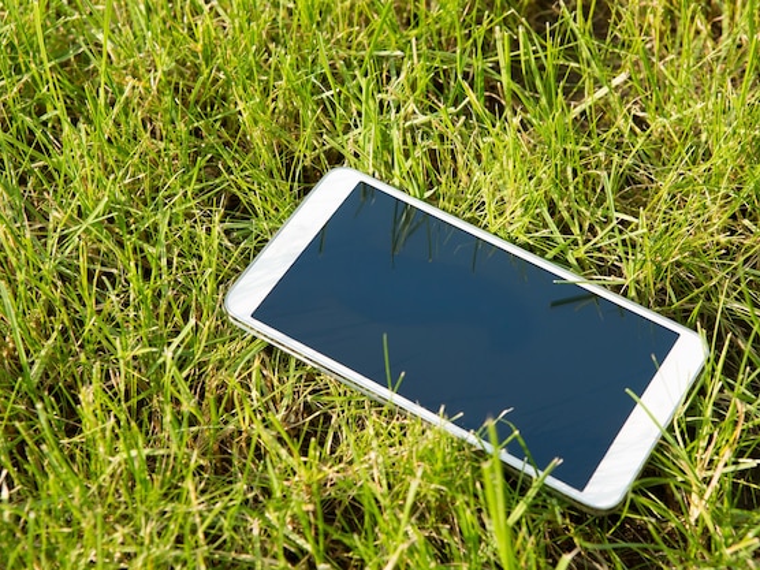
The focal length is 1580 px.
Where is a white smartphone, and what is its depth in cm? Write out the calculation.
Location: (472, 332)
Edges: (267, 246), (665, 423)
Apparent size = sqrt((665 - 267)**2 + (423 - 246)**2) = 436 px
Real size ~ 14.2 cm
Depth = focal length * real size / apparent size = 1580 * 14.2 / 436 = 51.5 cm
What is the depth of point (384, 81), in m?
0.590
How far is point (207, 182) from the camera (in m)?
0.568
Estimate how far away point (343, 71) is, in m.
0.585
